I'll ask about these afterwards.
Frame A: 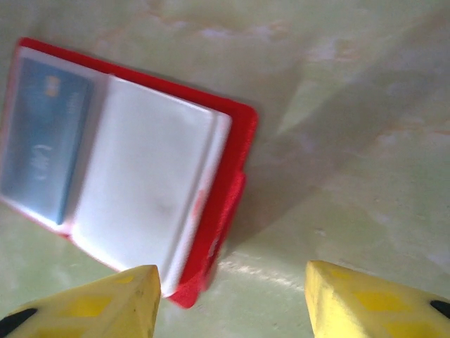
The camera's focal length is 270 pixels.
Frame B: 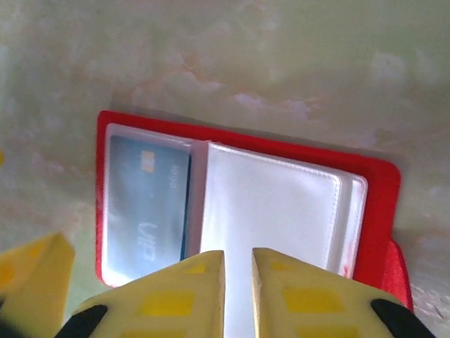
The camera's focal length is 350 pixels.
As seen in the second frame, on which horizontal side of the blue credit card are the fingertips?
Right.
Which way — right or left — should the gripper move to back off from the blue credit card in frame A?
Right.
